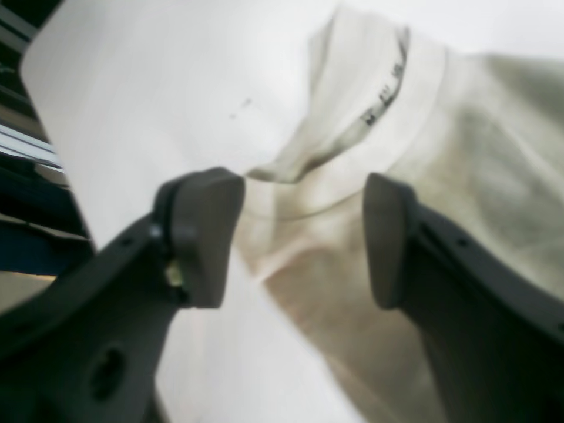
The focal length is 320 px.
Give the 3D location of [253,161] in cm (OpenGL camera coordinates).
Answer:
(-2.1, 3.8, -24.2)

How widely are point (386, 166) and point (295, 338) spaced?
0.126 meters

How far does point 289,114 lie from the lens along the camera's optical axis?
238 mm

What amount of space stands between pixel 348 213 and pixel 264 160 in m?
0.075

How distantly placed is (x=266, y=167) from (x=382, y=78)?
0.100m

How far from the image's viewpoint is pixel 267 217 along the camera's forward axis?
0.738 ft

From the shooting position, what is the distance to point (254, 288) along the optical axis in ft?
0.743

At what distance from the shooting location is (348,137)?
0.215 meters

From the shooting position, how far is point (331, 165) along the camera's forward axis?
216 millimetres

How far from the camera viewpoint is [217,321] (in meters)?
0.235

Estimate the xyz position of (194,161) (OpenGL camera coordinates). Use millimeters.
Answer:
(-72, 41, -268)

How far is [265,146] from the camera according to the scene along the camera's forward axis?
0.241 m

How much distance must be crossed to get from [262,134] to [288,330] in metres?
0.142

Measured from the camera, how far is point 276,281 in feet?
0.718

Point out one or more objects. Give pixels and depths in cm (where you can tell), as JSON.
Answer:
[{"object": "collar", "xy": [386, 121], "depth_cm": 21.0}, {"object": "T-shirt", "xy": [505, 177]}]
